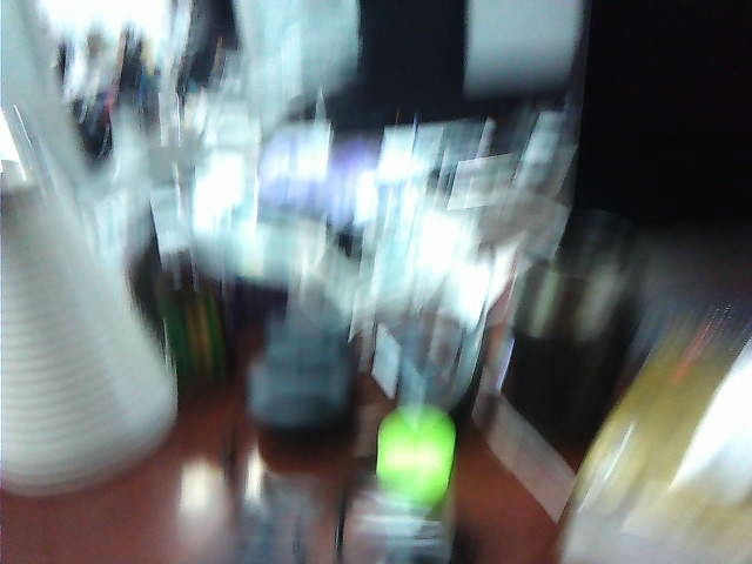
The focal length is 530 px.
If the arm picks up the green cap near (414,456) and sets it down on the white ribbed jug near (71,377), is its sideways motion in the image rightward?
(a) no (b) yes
(a)

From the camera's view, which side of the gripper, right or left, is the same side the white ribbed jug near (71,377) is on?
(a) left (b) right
(a)

